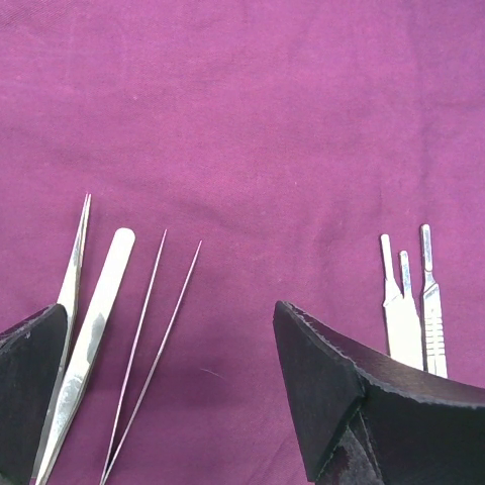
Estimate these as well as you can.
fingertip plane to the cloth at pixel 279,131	88 mm.
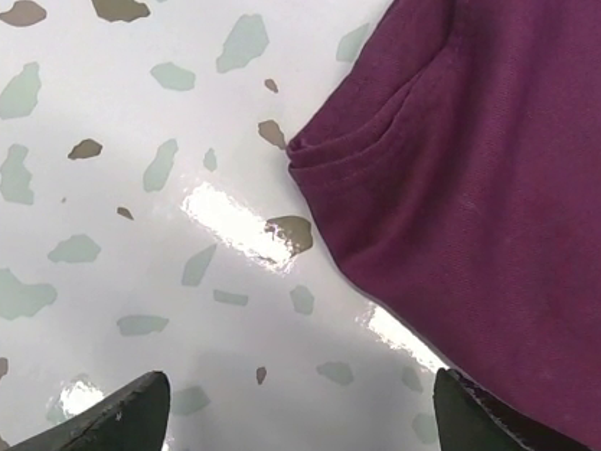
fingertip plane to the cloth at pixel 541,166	62 mm.
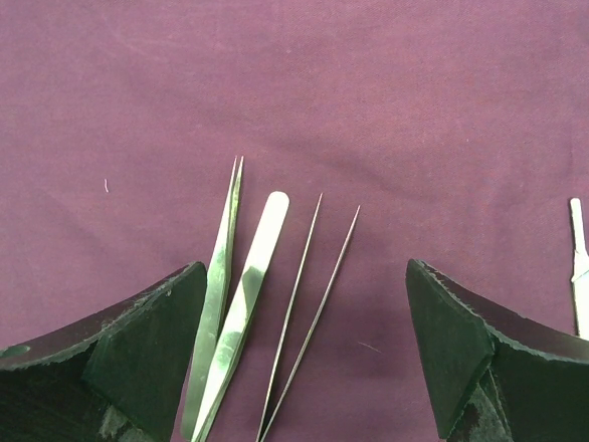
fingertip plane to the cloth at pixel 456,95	65 mm.
